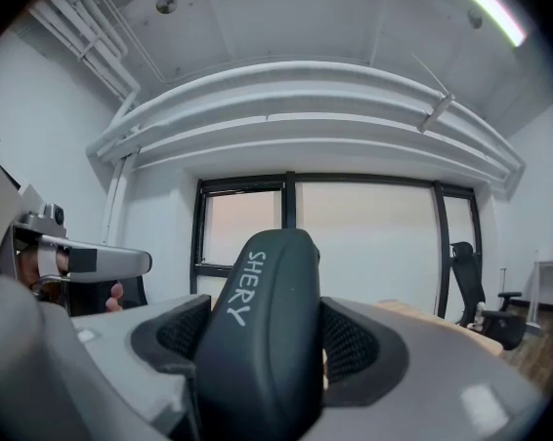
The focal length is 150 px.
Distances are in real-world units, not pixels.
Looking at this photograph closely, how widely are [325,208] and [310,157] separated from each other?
0.48 m

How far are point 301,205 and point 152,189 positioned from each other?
1449 mm

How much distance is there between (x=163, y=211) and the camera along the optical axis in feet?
3.59

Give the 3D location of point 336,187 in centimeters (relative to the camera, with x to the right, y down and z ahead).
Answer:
(57.6, -31.3, 135.8)

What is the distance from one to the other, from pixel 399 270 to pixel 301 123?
1.58 metres

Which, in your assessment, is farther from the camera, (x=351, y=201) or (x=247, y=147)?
(x=351, y=201)

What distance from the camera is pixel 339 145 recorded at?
3.524ft

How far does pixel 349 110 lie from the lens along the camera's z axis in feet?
2.73

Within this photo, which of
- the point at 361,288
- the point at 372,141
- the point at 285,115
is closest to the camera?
the point at 285,115

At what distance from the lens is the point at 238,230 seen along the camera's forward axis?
4.423 ft

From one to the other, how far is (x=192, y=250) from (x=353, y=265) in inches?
58.26

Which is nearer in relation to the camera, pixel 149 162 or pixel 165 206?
pixel 165 206

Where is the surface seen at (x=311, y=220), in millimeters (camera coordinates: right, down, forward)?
(312, 4, 1316)

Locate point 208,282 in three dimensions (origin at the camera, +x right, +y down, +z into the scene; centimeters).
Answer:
(-64.6, 59.8, 126.4)

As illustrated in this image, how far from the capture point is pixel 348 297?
1.17 meters

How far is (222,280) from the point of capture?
4.134ft

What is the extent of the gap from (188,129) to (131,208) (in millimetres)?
1060

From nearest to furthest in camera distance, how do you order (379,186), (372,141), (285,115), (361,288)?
1. (285,115)
2. (372,141)
3. (361,288)
4. (379,186)

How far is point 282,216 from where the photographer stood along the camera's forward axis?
1302 millimetres

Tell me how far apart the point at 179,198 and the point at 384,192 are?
194.1 centimetres

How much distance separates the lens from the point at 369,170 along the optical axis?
1236 millimetres

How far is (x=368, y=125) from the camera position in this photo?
3.228 ft

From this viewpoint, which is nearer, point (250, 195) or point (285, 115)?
point (285, 115)
